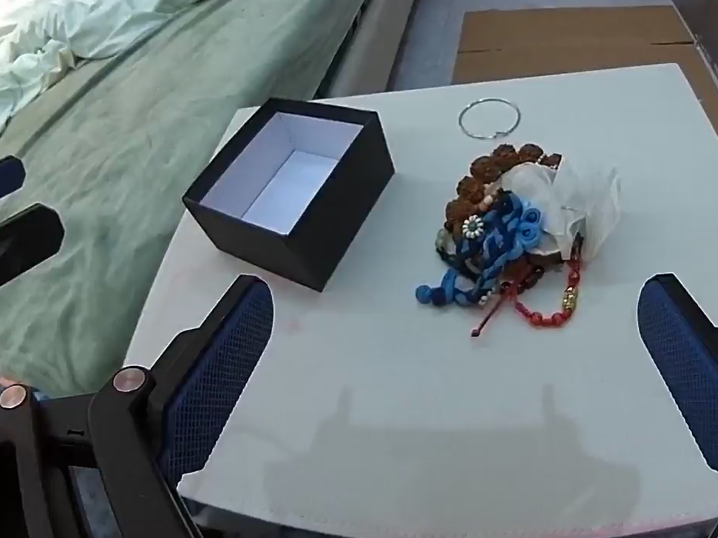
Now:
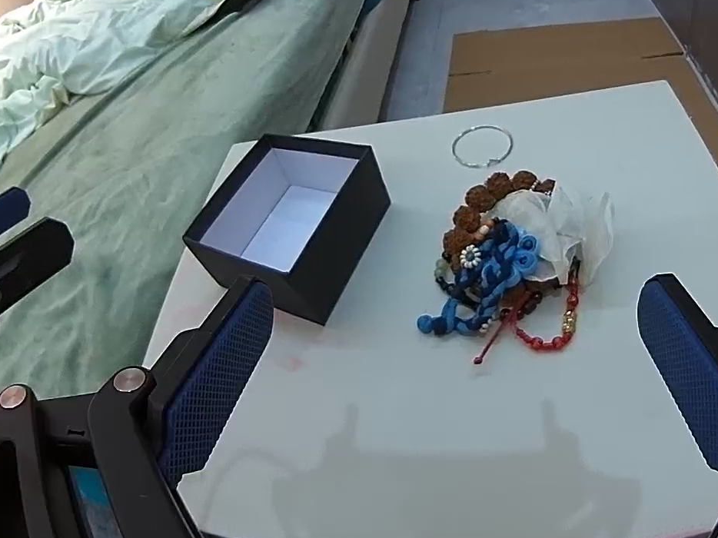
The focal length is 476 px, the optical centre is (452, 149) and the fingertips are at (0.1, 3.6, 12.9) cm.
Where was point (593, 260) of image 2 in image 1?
[596, 236]
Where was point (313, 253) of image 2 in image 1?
[313, 217]
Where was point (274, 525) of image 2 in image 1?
[263, 498]
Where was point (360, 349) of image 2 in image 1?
[358, 315]
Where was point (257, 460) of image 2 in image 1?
[251, 437]
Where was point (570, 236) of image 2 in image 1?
[575, 211]
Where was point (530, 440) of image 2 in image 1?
[527, 418]
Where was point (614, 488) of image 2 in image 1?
[613, 475]
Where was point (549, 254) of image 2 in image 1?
[552, 228]
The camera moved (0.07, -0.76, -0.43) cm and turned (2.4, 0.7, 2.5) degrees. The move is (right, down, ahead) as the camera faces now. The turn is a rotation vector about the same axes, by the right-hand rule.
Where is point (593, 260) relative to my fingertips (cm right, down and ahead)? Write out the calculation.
Match in image 1: (596, 236)
Lens distortion: too large to triangulate
Depth: about 26.7 cm
Right of the camera: about 8.3 cm
Down from the camera: about 6.6 cm
Offset = (right, down, depth) - fingertips = (8.3, 6.6, 26.7) - (0.1, 3.6, 12.9) = (8.2, 3.0, 13.8) cm
Between the fingers? no
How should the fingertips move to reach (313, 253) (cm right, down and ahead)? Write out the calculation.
Match in image 1: (313, 217)
Lens distortion: too large to triangulate
Depth: about 27.1 cm
Right of the camera: about -8.3 cm
Down from the camera: about 6.2 cm
Offset = (right, down, depth) - fingertips = (-8.3, 6.2, 27.1) - (0.1, 3.6, 12.9) = (-8.4, 2.6, 14.2) cm
Between the fingers? no
